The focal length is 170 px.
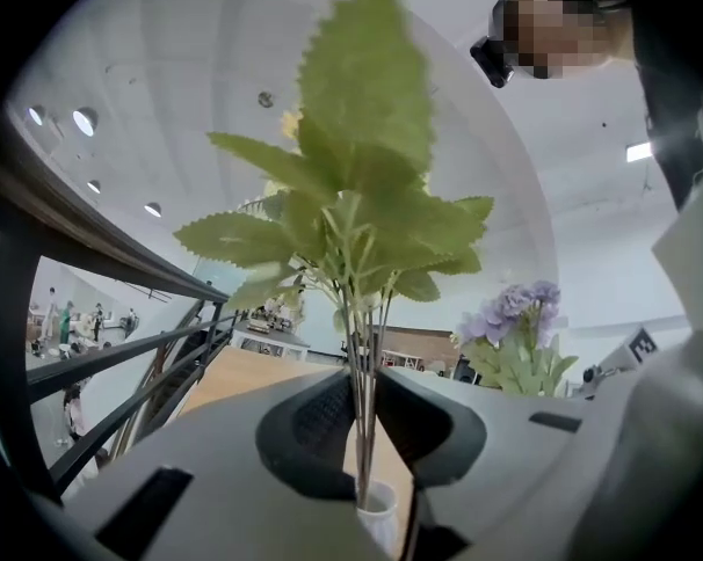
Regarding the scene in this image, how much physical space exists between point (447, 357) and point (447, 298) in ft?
4.419

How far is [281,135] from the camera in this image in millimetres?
2228

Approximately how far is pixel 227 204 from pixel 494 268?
713.7 cm

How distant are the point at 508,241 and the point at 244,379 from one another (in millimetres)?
4262

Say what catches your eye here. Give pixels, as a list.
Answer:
- small white vase [379,505]

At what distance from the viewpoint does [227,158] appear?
2.740 meters

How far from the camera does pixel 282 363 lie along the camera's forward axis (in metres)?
0.803

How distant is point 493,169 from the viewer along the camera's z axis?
1784 mm

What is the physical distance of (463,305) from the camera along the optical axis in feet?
10.987

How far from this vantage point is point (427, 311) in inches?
160.65

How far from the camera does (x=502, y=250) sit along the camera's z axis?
2924 mm

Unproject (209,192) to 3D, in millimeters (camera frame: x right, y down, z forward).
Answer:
(-3932, -2418, 3815)

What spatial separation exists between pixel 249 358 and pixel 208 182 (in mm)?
5060

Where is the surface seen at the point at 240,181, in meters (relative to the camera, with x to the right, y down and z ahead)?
(-2.586, -2.305, 3.402)

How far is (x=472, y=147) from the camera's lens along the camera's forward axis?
1.673 m
